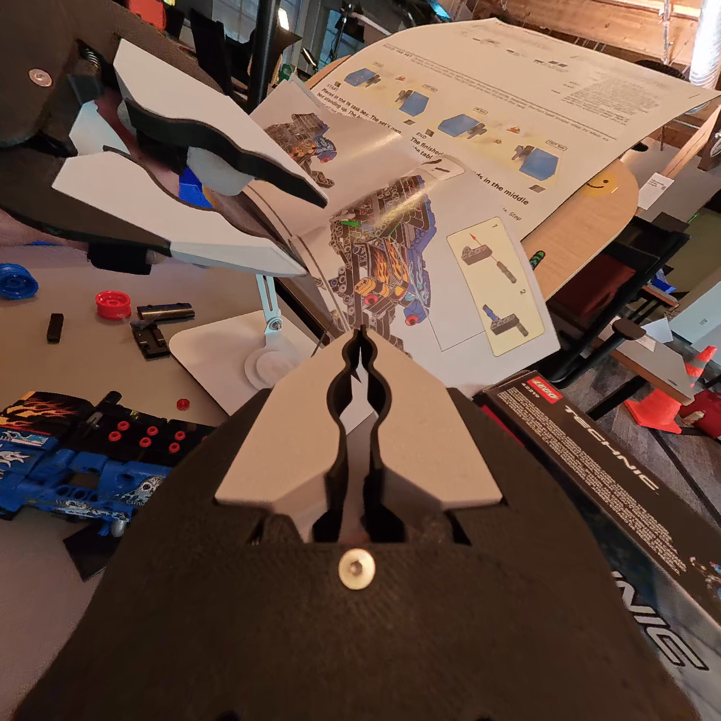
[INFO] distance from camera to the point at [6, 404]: 0.25 m
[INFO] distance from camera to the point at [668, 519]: 0.15 m
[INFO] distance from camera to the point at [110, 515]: 0.18 m
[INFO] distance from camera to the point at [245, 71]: 3.21 m
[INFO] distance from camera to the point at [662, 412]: 2.38 m
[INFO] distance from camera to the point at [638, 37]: 3.99 m
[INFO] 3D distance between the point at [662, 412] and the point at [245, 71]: 5.07 m
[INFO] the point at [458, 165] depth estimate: 0.20 m
